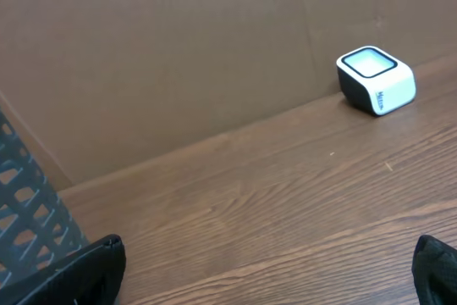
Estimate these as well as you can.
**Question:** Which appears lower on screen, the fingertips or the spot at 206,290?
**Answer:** In the frame, the spot at 206,290 appears lower than the fingertips.

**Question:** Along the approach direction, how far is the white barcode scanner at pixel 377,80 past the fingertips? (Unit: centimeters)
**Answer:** That'd be 39.6 centimetres.

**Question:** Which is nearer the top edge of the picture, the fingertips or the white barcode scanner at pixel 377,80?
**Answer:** The white barcode scanner at pixel 377,80 is nearer the top of the picture than the fingertips.

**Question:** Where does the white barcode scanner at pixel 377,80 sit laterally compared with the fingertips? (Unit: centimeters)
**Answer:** From here, 18.8 centimetres right.

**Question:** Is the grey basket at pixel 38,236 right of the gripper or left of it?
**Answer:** Left, judging by the image.

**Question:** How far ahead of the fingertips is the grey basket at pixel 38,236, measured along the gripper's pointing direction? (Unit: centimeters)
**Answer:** Approx. 9.3 centimetres.

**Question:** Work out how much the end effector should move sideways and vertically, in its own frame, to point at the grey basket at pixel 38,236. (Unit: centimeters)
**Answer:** It's 17.8 centimetres left and 8.2 centimetres down.

